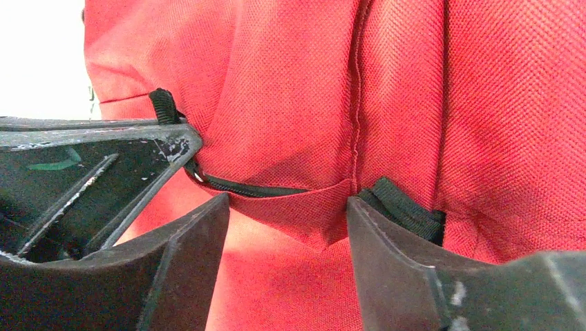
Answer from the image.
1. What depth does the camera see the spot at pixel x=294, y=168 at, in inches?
5
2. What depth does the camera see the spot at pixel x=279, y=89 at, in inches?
5
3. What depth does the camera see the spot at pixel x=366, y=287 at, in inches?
4
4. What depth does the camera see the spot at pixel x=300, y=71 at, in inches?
5
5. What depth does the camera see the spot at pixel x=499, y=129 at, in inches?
4
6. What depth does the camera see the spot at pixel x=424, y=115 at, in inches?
4
